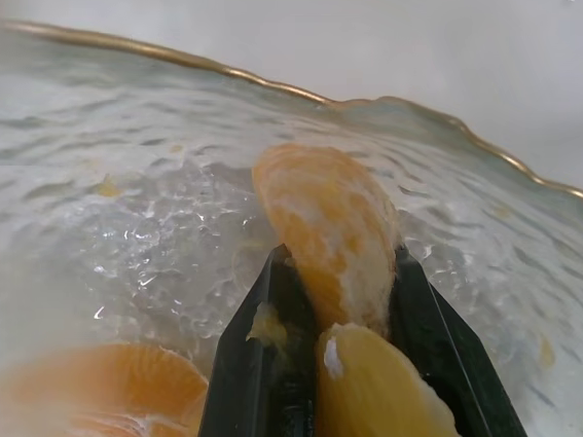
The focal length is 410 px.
Which is closer to the camera if you compare the orange segment at (326,232) and the spot at (158,168)?
A: the spot at (158,168)
B: the orange segment at (326,232)
B
Which is closer to the camera if you compare the spot at (413,311) and the spot at (22,240)?
A: the spot at (413,311)
B: the spot at (22,240)
A
Which is closer to the camera if you compare the spot at (334,148) and the spot at (153,328)?
A: the spot at (153,328)
B: the spot at (334,148)
B
depth of the spot at (357,278)
A: 0.07 m
B: 0.15 m
A
How far into the scene is the spot at (275,368), counting from the camera? Round it.
0.06 m
Determine the distance from the spot at (22,240) to the spot at (357,278).
A: 0.46 m
B: 0.99 m
C: 0.21 m
D: 0.10 m
D
Kindly provide the distance between the orange segment at (326,232) and the spot at (334,148).
A: 0.04 m
B: 0.02 m
B
